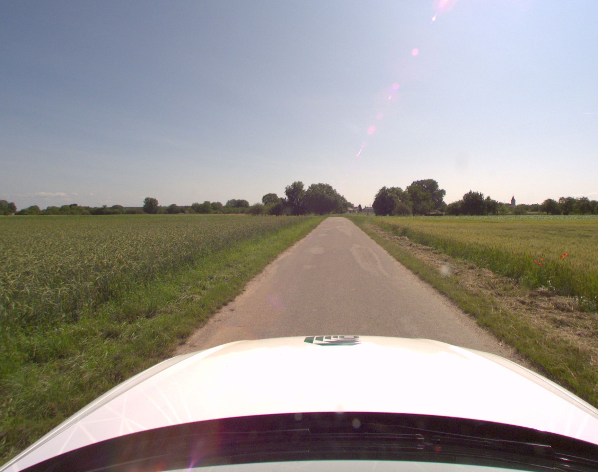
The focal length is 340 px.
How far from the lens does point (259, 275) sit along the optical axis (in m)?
8.33

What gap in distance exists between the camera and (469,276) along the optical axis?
23.8ft

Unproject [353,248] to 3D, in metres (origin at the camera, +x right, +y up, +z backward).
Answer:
(2.19, -0.48, -13.27)

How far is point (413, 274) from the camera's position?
7.94m

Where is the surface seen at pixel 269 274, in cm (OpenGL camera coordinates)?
(-69, -92, -848)

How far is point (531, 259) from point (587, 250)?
3.53m

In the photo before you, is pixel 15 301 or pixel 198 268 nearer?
pixel 15 301

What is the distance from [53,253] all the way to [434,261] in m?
9.22

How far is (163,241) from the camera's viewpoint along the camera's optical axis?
31.8ft

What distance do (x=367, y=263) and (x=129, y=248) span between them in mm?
6139

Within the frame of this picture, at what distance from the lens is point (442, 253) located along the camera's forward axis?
1072 cm

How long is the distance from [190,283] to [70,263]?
1961mm

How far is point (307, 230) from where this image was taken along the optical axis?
2303cm

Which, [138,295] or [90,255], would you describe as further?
[90,255]

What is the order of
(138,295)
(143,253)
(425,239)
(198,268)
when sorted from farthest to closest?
(425,239)
(198,268)
(143,253)
(138,295)

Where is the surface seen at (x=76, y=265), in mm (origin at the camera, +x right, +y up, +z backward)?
(-3610, -463, -5906)

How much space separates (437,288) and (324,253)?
571 cm

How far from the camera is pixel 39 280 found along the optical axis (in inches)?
201

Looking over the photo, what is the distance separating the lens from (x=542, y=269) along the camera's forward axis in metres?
5.96

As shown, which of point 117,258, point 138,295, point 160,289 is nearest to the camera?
point 138,295

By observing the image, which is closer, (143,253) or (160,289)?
(160,289)

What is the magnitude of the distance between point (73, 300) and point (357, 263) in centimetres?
657

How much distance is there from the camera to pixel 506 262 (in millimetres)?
7423
